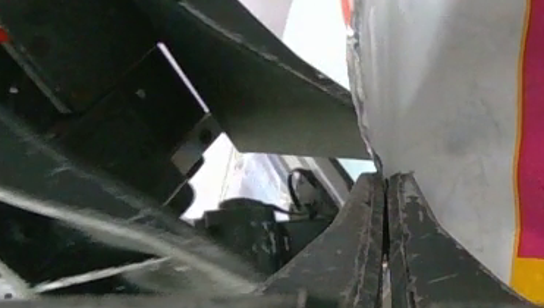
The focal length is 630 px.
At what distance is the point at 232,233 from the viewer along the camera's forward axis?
589 mm

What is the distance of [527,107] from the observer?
0.185 metres

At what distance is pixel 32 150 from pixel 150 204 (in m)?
0.032

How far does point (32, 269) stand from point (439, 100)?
12.2cm

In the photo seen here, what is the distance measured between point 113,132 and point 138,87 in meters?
0.018

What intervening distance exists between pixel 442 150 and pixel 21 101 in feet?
0.412

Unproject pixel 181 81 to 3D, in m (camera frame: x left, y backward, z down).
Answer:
(0.031, -0.234, -0.026)

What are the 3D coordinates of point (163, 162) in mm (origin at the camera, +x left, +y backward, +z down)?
(35, -225, 2)

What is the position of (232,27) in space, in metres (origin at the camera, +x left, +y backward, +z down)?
(0.011, -0.194, -0.038)

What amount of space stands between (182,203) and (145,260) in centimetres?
6.7

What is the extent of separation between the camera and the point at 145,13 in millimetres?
209

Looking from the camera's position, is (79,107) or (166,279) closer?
(166,279)

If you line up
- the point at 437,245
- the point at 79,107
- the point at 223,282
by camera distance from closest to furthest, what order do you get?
the point at 437,245, the point at 223,282, the point at 79,107

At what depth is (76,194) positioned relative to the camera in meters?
0.160

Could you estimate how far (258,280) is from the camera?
0.500ft

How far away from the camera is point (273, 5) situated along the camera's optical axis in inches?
32.98

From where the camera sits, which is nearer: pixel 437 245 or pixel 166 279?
pixel 437 245

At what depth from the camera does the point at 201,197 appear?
1.004 m

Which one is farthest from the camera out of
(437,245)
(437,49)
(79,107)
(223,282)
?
(79,107)

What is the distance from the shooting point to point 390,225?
108 mm

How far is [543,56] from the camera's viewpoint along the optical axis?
185 mm

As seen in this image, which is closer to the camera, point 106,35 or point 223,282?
point 223,282

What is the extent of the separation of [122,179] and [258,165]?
650 mm
